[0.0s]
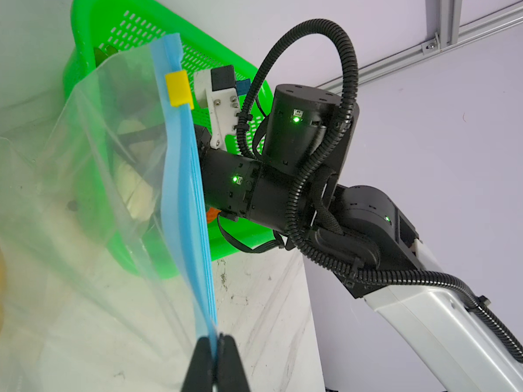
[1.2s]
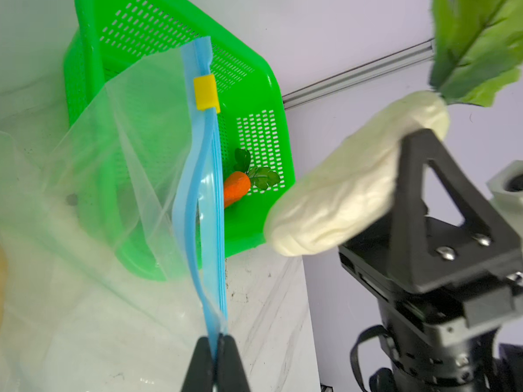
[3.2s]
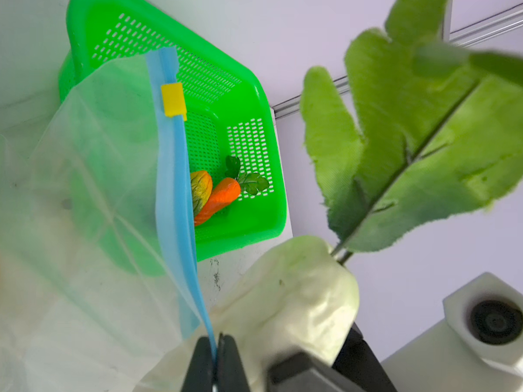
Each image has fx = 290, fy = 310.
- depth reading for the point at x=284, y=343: 4 inches
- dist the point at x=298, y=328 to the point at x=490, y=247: 29 inches
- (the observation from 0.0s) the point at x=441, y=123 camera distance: 28 inches
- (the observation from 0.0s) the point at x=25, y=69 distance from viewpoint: 10 inches
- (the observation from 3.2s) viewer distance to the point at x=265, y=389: 4 inches
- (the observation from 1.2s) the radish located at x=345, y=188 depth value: 7 inches
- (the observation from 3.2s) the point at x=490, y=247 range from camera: 27 inches
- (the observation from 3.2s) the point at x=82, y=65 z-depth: 9 inches
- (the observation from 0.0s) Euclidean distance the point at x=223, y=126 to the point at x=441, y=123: 24 inches
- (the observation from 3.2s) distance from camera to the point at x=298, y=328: 4 inches
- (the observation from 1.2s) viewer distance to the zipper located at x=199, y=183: 4 inches
